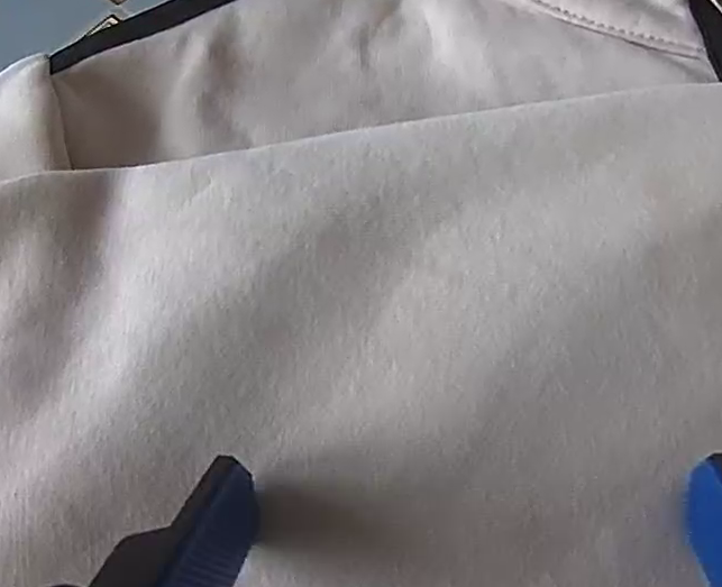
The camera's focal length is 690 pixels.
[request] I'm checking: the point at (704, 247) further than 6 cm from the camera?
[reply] Yes.
